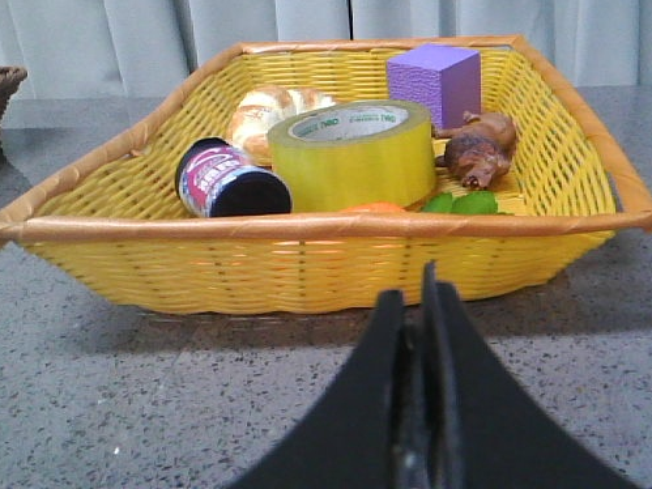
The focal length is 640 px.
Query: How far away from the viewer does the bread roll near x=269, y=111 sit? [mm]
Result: Around 498 mm.
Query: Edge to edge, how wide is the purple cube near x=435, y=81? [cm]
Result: Maybe 8.1 cm.
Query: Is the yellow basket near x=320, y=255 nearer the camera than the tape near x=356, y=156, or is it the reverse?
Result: The yellow basket, it seems.
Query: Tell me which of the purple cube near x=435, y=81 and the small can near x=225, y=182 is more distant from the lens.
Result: The purple cube, I'd say.
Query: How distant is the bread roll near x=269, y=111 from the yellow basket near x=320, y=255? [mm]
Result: My estimate is 248 mm.
